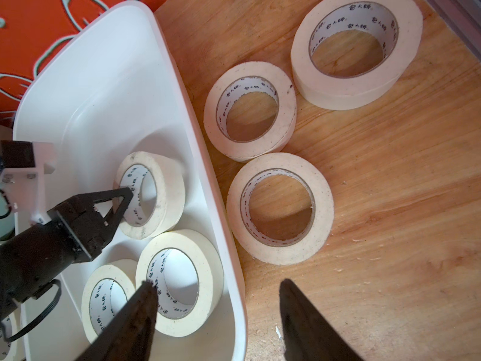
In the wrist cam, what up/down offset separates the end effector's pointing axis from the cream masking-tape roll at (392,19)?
13.0 cm up
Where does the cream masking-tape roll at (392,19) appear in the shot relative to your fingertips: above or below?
above
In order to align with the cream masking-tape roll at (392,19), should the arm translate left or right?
right
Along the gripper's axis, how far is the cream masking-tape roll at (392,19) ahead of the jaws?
about 19.3 cm
